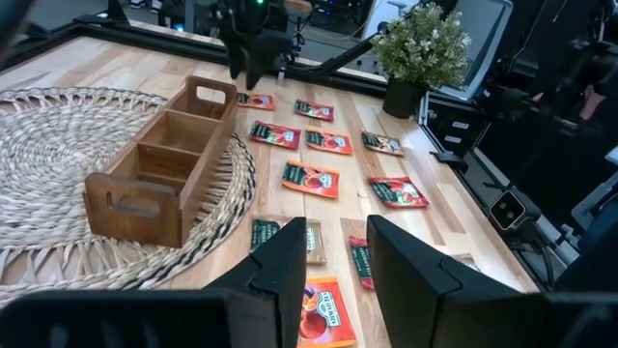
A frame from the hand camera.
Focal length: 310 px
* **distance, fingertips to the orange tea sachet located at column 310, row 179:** 31.0 cm
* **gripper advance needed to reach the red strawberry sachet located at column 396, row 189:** 31.9 cm
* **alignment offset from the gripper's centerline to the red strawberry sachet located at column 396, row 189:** 11.1 cm to the right, 11.5 cm down
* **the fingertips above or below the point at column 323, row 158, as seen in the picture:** below
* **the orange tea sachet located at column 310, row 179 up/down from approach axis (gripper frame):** 9.1 cm down
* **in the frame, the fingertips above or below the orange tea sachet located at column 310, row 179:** below
